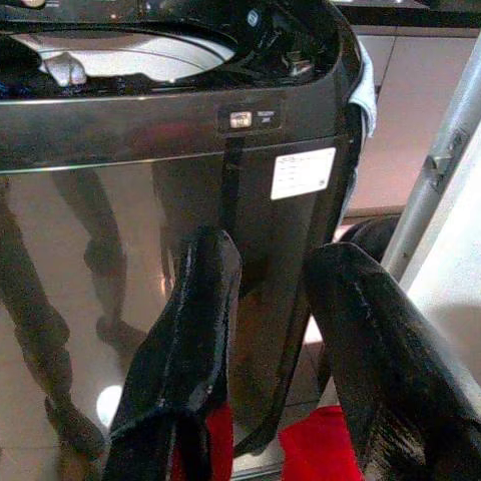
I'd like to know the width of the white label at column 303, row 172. About 2 inches, judging by the image.
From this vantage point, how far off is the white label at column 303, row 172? The camera is 15 inches from the white label at column 303, row 172.
